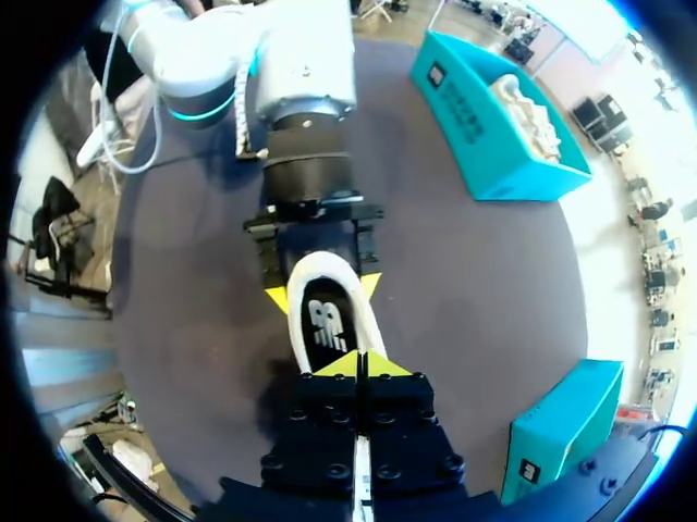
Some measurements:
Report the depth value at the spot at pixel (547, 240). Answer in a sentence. The depth of the spot at pixel (547, 240) is 36.7 cm.
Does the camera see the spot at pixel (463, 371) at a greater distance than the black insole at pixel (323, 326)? Yes
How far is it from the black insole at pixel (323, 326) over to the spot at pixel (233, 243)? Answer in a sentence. The spot at pixel (233, 243) lies at a distance from the black insole at pixel (323, 326) of about 16.3 cm.
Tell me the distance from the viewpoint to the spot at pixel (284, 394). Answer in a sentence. The spot at pixel (284, 394) lies at roughly 24.1 cm from the camera.
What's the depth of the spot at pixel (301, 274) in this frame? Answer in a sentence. The spot at pixel (301, 274) appears at a camera distance of 16.5 cm.
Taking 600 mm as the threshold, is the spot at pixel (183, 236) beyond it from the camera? No
